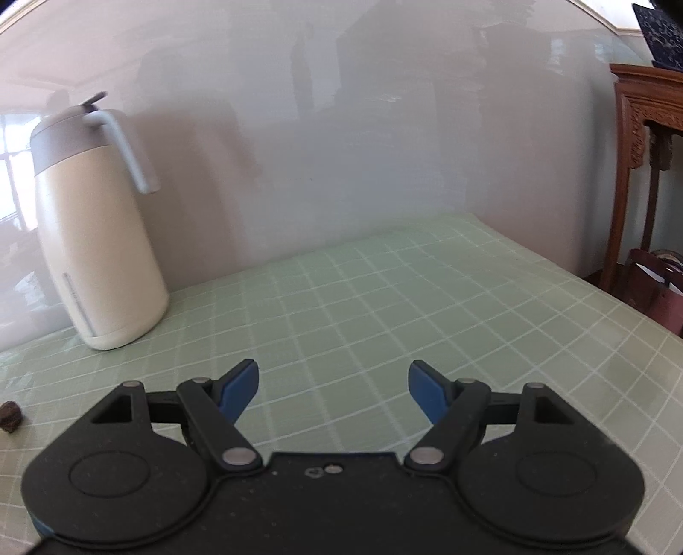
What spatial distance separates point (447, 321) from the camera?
253mm

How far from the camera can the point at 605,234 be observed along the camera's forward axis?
66.4 centimetres

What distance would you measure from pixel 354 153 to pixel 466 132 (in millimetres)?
198

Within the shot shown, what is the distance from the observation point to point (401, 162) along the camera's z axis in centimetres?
42.7

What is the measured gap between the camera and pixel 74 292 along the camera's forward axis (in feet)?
0.790

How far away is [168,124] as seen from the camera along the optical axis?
0.318 meters

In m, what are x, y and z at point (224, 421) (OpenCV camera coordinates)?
(-0.027, 0.032, 0.069)

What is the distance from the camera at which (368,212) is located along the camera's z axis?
0.446 m

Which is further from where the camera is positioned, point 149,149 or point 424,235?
point 424,235

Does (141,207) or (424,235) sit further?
(424,235)

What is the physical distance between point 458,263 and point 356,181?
18.2 centimetres

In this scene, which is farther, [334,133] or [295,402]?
[334,133]

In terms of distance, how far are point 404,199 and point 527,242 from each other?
1.042ft

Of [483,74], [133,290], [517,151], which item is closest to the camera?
[133,290]

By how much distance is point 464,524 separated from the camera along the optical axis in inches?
1.49

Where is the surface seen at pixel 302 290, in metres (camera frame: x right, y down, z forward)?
(-0.035, 0.001, 0.332)

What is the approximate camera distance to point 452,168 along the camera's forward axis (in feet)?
1.487

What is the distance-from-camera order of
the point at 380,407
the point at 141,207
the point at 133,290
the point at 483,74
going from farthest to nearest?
the point at 483,74
the point at 141,207
the point at 133,290
the point at 380,407

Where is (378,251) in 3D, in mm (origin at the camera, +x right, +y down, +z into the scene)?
(54, -48, 391)

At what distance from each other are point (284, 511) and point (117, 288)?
308 mm

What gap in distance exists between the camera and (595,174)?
1.859 ft

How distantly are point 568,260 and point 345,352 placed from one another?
0.711 meters

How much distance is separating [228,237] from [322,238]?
0.130m
